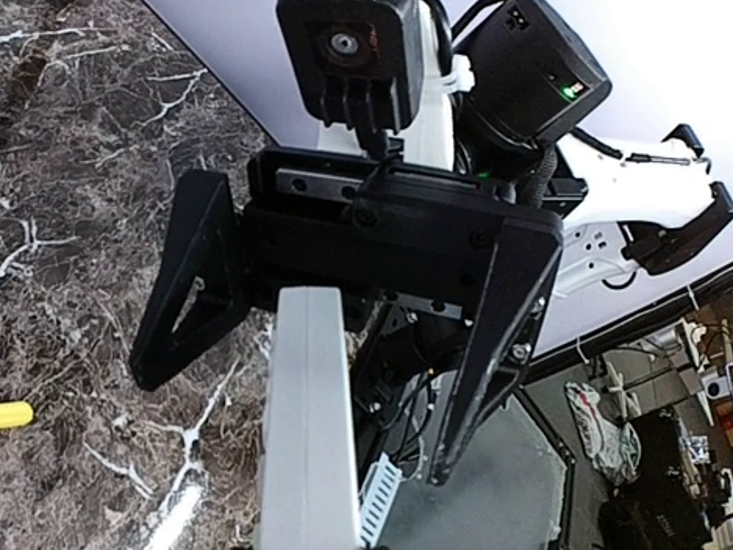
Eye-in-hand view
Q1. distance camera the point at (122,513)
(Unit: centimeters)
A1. 35.8 centimeters

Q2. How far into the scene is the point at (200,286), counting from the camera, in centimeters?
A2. 20.4 centimeters

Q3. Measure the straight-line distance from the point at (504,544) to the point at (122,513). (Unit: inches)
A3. 22.3 inches

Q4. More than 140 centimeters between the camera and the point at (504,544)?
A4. no

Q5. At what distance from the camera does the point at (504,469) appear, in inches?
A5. 31.2 inches

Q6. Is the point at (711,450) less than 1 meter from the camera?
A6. no

